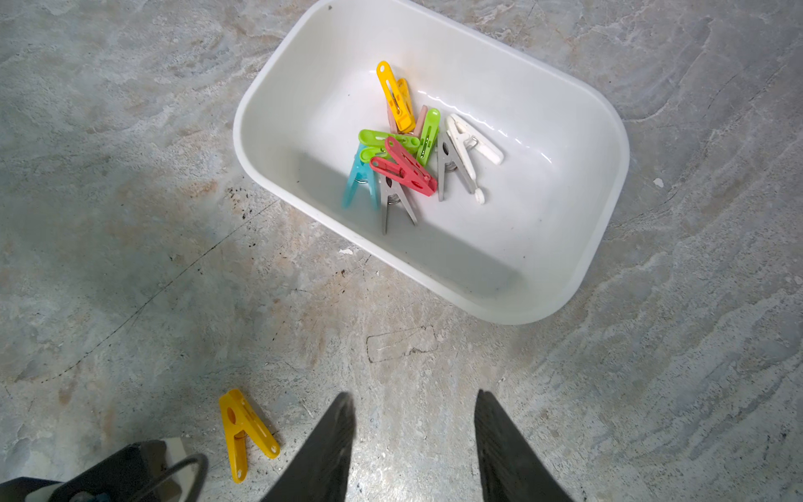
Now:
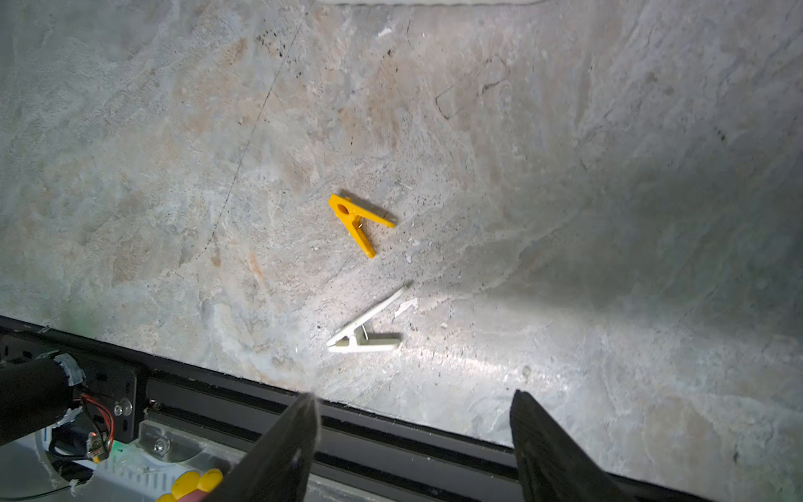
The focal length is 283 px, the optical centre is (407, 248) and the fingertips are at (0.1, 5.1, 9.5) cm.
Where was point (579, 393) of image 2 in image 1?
out of view
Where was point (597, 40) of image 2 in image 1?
[513, 358]
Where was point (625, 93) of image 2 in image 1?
[521, 418]
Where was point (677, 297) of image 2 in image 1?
out of view
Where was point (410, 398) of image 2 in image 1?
out of view
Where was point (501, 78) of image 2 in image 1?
[429, 349]
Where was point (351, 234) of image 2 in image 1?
[228, 446]
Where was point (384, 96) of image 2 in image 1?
[322, 309]
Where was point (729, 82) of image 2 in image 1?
[599, 449]
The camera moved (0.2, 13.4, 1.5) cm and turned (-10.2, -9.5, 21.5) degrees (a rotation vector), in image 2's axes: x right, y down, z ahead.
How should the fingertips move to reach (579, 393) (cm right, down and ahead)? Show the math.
Match in image 1: out of view, so can't triangulate
Depth ~ 19.7 cm
Right of the camera ~ 11.9 cm
Down from the camera ~ 9.4 cm
From the fingertips = (right, down, depth) - fingertips = (11.9, 9.4, 19.7) - (0.1, 5.1, 9.5) = (11.8, 4.3, 10.2) cm
Between the fingers? no
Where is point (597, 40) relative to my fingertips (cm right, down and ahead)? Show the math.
Match in image 1: (513, 358)
Lens distortion: small, but non-square pixels can throw off triangulation
Depth ~ 19.5 cm
Right of the camera ~ 13.1 cm
Down from the camera ~ -13.4 cm
From the fingertips = (right, down, depth) - fingertips = (13.1, -13.4, 19.5) - (0.1, 5.1, 9.5) = (13.0, -18.5, 10.0) cm
Between the fingers? no
